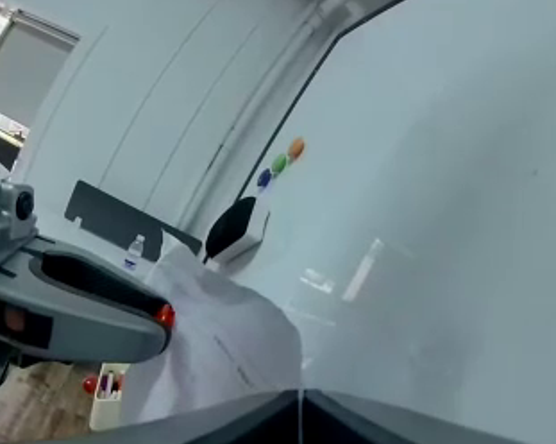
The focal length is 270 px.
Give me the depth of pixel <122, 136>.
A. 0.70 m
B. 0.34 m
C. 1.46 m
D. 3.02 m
C. 1.46 m
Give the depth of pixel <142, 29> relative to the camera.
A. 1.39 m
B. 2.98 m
A. 1.39 m
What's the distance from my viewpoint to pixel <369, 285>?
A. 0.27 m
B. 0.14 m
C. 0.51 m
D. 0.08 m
B. 0.14 m
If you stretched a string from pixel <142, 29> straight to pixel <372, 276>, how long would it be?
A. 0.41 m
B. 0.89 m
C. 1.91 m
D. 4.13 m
C. 1.91 m
